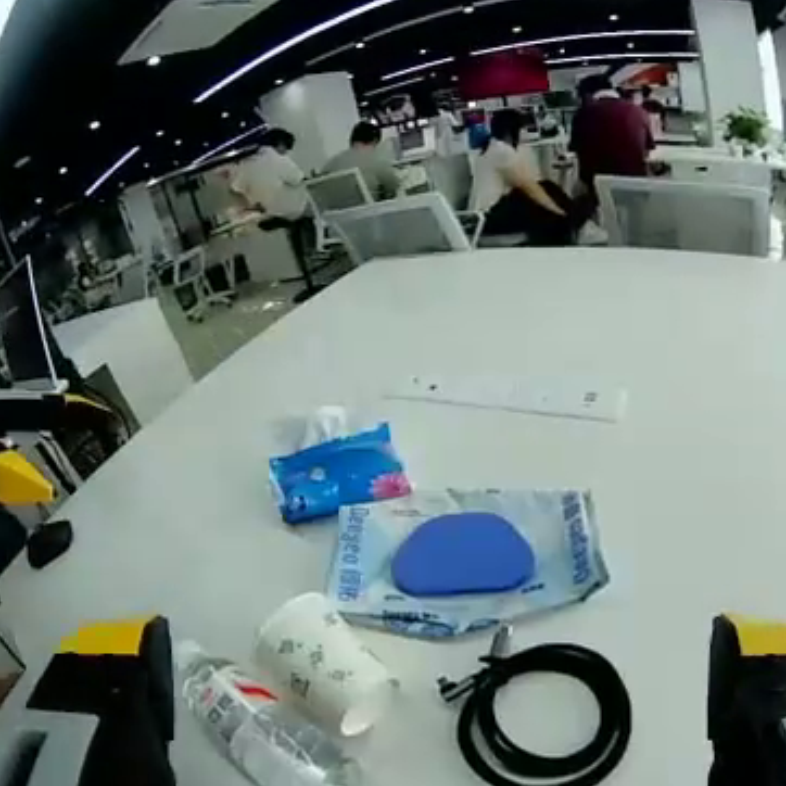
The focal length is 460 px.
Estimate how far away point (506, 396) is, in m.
0.556
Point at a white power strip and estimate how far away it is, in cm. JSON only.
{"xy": [500, 394], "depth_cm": 56.3}
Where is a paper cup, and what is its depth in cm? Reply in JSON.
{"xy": [311, 650], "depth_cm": 26.4}
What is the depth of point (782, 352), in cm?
49.3
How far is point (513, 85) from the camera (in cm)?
267.1
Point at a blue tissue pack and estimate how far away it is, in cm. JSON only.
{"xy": [355, 470], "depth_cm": 44.8}
